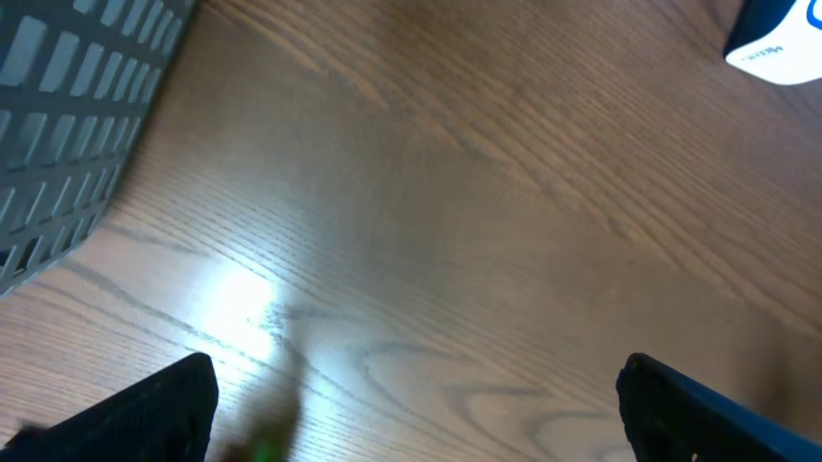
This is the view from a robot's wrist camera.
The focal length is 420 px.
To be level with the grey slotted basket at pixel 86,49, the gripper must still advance fourteen centimetres.
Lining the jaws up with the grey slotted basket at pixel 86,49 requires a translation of fifteen centimetres left and six centimetres up.
